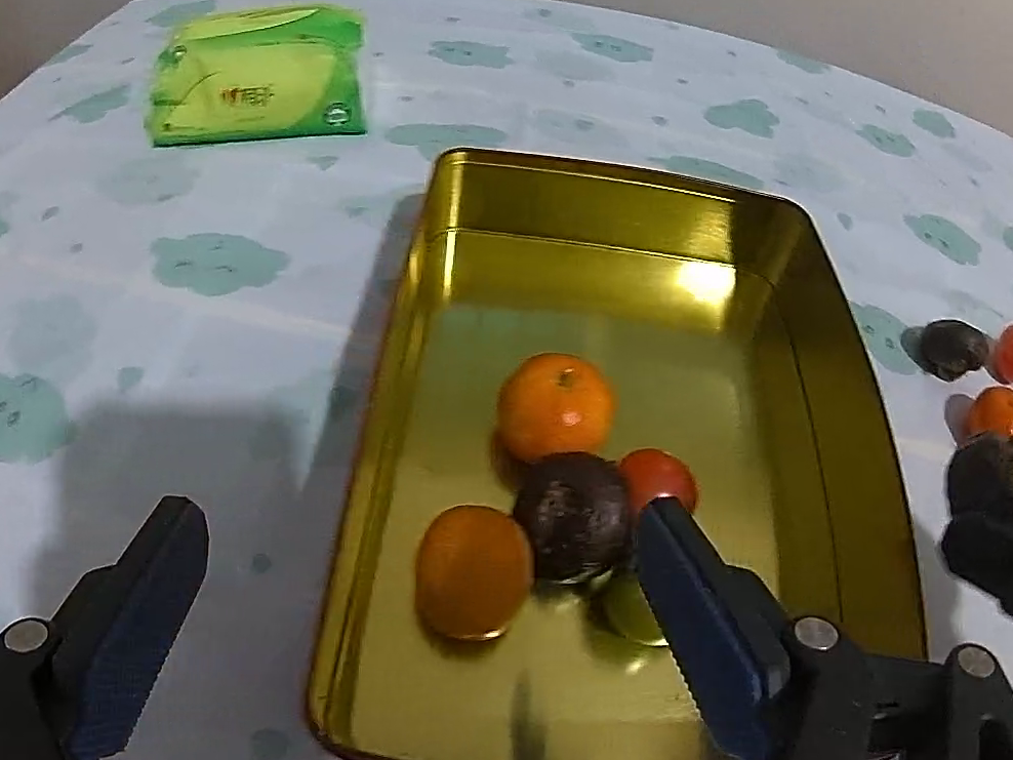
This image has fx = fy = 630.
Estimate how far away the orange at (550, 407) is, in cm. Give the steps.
Real size ~ 4.0 cm
Opposite edges: (497, 407), (614, 407)
Size in pixels = 614 - 497 = 117 px
Depth = focal length * real size / size in pixels = 630 * 4.0 / 117 = 21.5 cm
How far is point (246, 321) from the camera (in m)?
0.27
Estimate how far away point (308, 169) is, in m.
0.34
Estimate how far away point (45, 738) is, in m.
0.05
